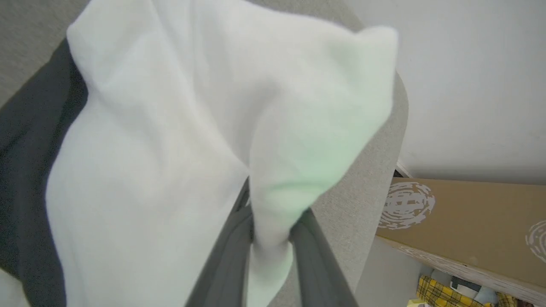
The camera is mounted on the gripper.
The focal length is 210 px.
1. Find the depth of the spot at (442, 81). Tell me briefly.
Somewhere near 44.4 cm.
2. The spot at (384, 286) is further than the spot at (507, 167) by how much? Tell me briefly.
It's 31.9 cm farther away.
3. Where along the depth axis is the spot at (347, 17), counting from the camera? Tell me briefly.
Roughly 28.9 cm from the viewpoint.
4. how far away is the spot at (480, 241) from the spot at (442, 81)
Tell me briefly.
That's roughly 43.5 cm.
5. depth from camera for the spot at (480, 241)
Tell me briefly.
It's about 53.6 cm away.
